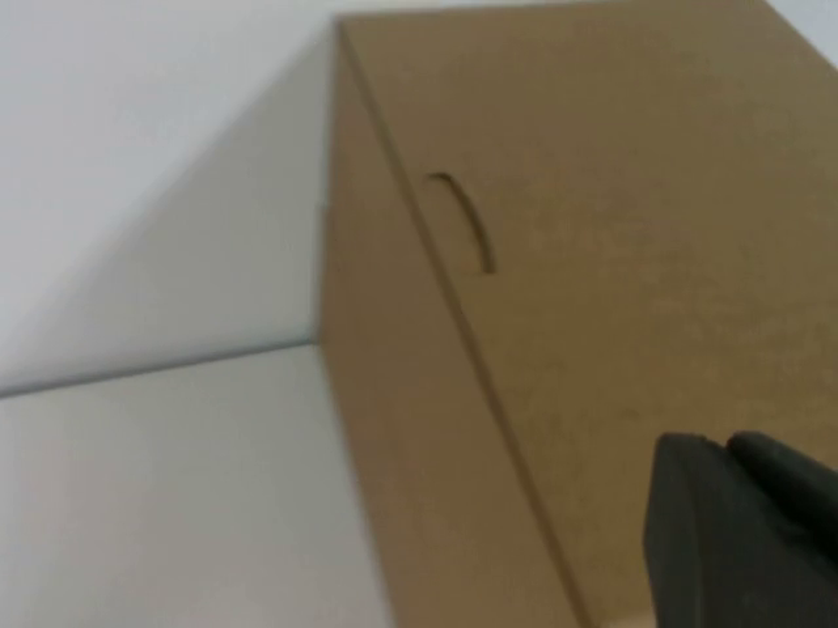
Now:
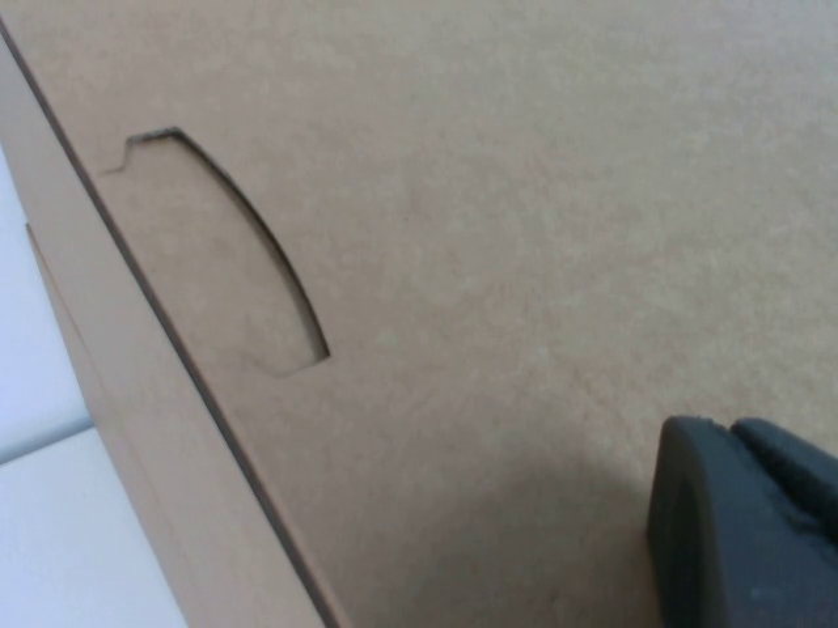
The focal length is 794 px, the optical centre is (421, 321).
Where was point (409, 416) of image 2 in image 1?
[547, 333]
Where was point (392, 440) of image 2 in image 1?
[539, 340]
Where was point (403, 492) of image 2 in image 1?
[540, 357]
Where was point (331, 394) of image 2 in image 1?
[519, 320]
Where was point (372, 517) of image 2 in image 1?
[527, 362]
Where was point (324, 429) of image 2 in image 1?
[514, 331]
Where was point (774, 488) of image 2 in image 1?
on the gripper
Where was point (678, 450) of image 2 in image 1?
on the gripper
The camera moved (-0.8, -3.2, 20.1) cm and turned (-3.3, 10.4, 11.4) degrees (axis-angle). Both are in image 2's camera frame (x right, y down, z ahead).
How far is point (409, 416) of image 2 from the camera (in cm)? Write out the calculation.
In image 1: (547, 333)
Lens distortion: small
Corrected for the turn = (547, 333) rotated by (3.3, -10.4, -11.4) degrees = (398, 277)
Parallax in y = 277 − 416 = -139 px
Pixels from centre = 277 − 321 = -44 px
Depth = (focal length × move down − pixels from centre × move ahead) ÷ parallax = (794 × (-3.2) − (-44) × 20.1) ÷ (-139) = (-2540.8 − (-884.4)) ÷ (-139) = -1656.4 ÷ (-139) = 11.9 cm
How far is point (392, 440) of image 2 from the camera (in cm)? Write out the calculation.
In image 1: (539, 340)
Lens distortion: small
Corrected for the turn = (539, 340) rotated by (3.3, -10.4, -11.4) degrees = (392, 285)
Parallax in y = 285 − 440 = -155 px
Pixels from centre = 285 − 321 = -36 px
Depth = (focal length × move down − pixels from centre × move ahead) ÷ parallax = (794 × (-3.2) − (-36) × 20.1) ÷ (-155) = (-2540.8 − (-723.6)) ÷ (-155) = -1817.2 ÷ (-155) = 11.7 cm
